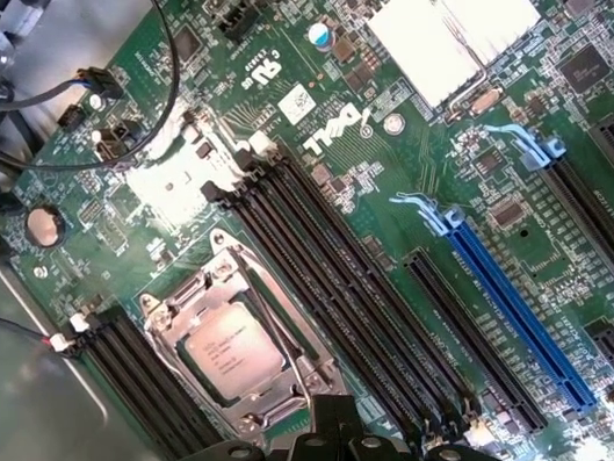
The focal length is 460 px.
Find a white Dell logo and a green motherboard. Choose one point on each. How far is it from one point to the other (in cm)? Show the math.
White Dell logo: at (348, 116), depth ≈ 18.6 cm
Green motherboard: at (268, 81), depth ≈ 19.2 cm
Difference across the image ≈ 3.7 cm
Depth difference = 19.2 - 18.6 = 0.6 cm
Straight-line distance = √(difference across the image² + depth difference²) = √(3.7² + 0.6²) = 3.7 cm
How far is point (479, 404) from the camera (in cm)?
19.6
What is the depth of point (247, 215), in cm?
20.4
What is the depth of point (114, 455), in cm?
24.9
